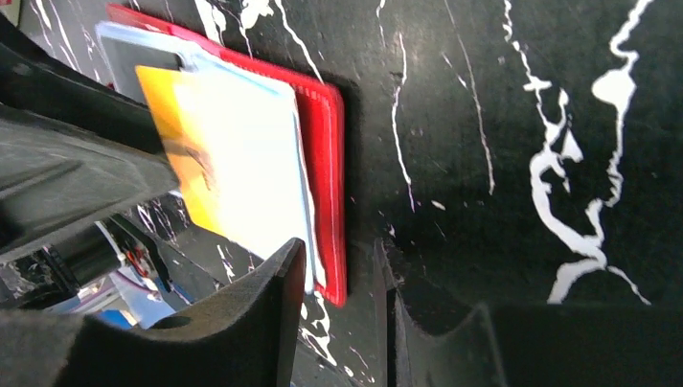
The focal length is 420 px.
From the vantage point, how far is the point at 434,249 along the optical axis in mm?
135

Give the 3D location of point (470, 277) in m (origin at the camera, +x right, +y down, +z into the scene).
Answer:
(0.041, 0.026, 0.129)

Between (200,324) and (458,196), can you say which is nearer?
(200,324)

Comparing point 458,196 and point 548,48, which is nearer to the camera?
point 548,48

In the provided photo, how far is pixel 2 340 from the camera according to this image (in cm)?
3.3

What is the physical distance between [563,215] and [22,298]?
466mm

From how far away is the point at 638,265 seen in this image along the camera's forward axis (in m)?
0.090

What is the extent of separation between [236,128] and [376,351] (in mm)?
119

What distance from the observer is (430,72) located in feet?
0.346

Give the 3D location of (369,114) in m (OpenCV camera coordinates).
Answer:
(0.009, -0.024, 0.127)

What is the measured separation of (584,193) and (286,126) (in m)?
0.093

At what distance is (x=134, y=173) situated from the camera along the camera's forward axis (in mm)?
170

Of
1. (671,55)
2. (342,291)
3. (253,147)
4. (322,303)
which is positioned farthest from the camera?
(322,303)

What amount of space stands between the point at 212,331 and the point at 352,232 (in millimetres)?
101

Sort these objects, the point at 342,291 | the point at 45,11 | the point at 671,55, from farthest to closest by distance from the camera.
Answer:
the point at 45,11 > the point at 342,291 > the point at 671,55

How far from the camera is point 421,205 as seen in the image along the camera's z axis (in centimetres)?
13.0

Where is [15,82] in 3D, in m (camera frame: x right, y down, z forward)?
(-0.142, -0.048, 0.187)

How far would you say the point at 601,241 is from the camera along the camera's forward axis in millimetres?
94

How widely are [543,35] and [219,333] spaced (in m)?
0.083

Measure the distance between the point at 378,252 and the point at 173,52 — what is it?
119 mm

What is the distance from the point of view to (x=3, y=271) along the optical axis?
393mm

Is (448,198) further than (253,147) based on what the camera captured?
No

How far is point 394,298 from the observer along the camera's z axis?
95 mm
